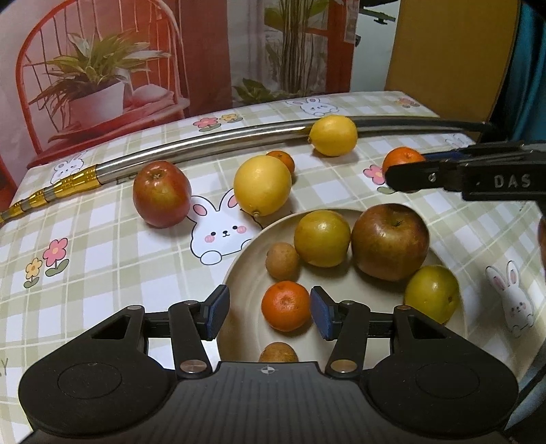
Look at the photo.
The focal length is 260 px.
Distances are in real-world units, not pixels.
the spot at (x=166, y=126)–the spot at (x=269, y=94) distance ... 353 mm
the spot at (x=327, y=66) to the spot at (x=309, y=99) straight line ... 276 mm
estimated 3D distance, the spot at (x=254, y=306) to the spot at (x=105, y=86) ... 571 mm
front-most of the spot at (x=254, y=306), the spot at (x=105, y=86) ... the spot at (x=254, y=306)
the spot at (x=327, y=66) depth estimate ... 614 mm
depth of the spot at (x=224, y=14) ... 417 mm
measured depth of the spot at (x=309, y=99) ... 461 mm
